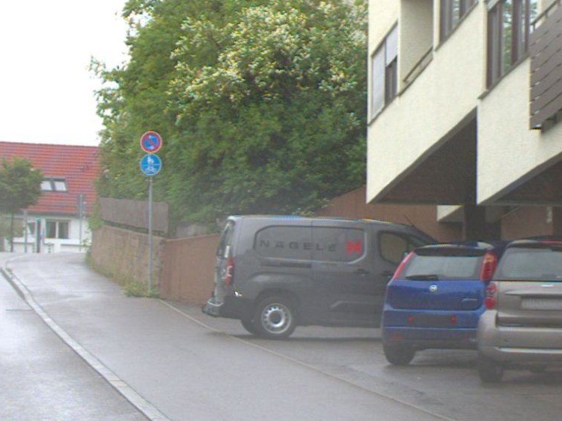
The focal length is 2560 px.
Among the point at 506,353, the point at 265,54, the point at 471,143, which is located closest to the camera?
the point at 506,353

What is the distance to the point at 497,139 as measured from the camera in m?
33.5

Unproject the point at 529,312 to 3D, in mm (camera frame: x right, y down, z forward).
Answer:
(2619, 1069, 26998)

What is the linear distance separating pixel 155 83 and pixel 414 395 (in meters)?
30.4

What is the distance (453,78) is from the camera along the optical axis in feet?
127

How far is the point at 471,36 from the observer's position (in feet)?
124

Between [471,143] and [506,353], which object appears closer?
[506,353]

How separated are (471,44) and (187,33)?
1690 cm

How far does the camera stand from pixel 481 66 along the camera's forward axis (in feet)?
117

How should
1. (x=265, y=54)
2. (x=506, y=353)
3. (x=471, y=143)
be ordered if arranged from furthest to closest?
(x=265, y=54)
(x=471, y=143)
(x=506, y=353)

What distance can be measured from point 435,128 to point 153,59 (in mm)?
16413

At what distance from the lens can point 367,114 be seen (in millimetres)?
50915

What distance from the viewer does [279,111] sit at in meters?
50.1

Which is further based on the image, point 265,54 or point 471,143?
point 265,54

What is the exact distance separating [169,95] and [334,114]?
393 centimetres

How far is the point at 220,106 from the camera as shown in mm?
51515

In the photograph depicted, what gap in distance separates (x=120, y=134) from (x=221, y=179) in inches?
606

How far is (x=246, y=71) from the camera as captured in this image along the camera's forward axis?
5090 centimetres

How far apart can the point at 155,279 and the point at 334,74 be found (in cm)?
735

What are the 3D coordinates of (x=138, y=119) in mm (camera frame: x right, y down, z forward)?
(-3179, -2022, 57499)

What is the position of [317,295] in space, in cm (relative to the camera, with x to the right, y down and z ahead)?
(54, 125, 3777)

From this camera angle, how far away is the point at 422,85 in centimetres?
4236
